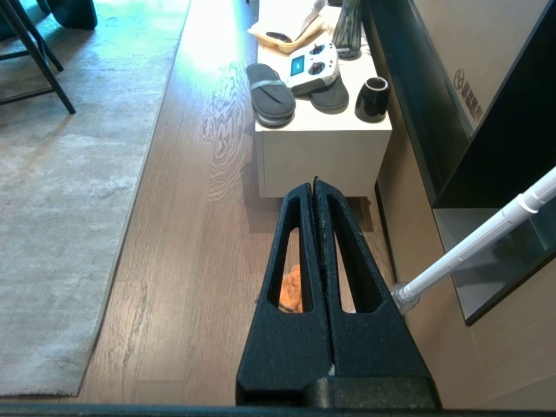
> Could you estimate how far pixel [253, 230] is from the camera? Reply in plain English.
The depth is 1.31 metres.
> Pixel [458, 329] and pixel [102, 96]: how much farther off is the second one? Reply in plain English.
The gap is 0.95 metres.
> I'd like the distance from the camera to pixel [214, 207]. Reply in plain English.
Depth: 1.37 metres.
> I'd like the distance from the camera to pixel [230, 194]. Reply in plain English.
Roughly 1.40 metres.
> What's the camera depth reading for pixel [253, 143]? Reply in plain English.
I'd say 1.59 metres.
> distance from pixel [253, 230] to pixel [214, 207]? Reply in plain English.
Estimated: 0.18 metres.
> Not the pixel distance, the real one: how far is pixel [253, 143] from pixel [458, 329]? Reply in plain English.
Looks like 1.08 metres.
